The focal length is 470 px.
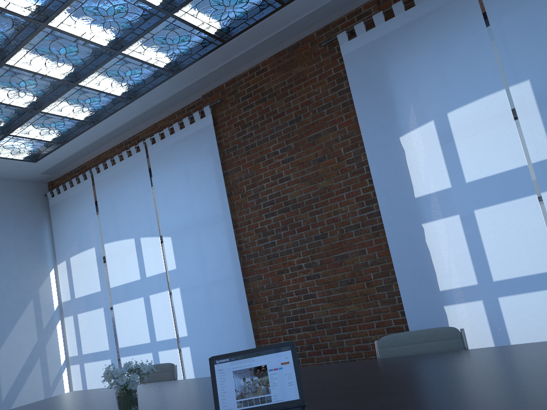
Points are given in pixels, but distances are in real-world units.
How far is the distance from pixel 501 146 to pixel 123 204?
196 inches

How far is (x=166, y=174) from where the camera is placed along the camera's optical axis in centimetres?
628

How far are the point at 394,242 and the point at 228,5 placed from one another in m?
2.70

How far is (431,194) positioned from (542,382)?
279 cm

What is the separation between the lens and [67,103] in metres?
5.59

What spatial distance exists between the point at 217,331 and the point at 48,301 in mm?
3444

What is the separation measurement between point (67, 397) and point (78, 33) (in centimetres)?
330

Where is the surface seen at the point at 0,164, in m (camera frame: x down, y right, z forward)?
(-0.87, -3.98, 6.89)

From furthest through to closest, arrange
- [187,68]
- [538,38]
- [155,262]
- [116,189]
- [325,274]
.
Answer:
[116,189] > [155,262] > [187,68] > [325,274] > [538,38]

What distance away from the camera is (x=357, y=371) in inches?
102

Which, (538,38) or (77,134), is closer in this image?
(538,38)

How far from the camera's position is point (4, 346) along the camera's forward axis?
6.86m

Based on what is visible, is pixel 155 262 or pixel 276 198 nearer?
pixel 276 198

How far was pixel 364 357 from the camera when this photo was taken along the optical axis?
4.71 m

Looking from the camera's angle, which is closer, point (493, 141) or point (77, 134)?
point (493, 141)

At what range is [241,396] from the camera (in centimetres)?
202

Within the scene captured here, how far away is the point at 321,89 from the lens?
199 inches

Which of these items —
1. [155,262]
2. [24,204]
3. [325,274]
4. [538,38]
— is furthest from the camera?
[24,204]

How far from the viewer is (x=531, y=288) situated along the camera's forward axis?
3.81 metres

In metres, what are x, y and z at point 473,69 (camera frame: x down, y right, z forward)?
(-1.34, 1.73, 4.10)

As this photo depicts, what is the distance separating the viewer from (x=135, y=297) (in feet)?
21.7

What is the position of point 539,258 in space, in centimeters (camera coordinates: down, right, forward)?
(28, 213, 379)

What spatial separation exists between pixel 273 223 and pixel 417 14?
2556mm
